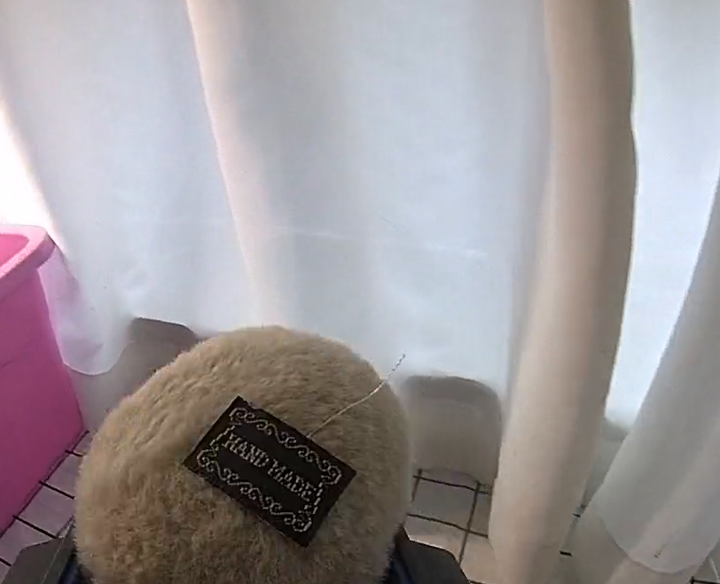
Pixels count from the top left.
Query: Would you say the beige furry puff at 241,524 sits under 10cm away from the camera? (yes/no)
Result: Yes
Query: Which is closer to the camera if you compare the spot at 58,112 and the white curtain at 321,80?
Result: Out of the spot at 58,112 and the white curtain at 321,80, closest to the camera is the white curtain at 321,80.
Query: Next, the distance between the spot at 401,229 and the beige furry puff at 241,524. Round it.
Result: The spot at 401,229 and the beige furry puff at 241,524 are 26cm apart.
Query: distance from camera to the spot at 581,122? Round it.
Result: The depth of the spot at 581,122 is 17cm.
Query: how far apart the white curtain at 321,80 and the spot at 58,112
Round it.
Result: Taking depth into account, the white curtain at 321,80 and the spot at 58,112 are 18cm apart.
Query: Along the viewing direction, how far away is the spot at 434,238? Round it.
Result: The depth at the spot at 434,238 is 32cm.
